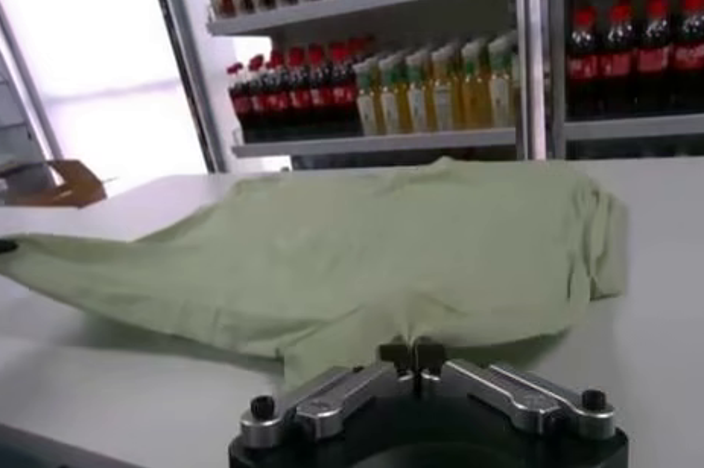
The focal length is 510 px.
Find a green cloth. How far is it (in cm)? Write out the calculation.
Pixel: (462, 252)
Edge pixels: (102, 314), (624, 213)
Size in pixels = √((624 − 102)² + (314 − 213)²) = 532 px
Actual size ≈ 51.6 cm
Distance from the camera = focal length × actual size ÷ size in pixels = 510 × 51.6 ÷ 532 = 49.5 cm
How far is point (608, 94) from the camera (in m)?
1.13
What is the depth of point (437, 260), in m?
0.49
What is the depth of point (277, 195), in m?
0.72
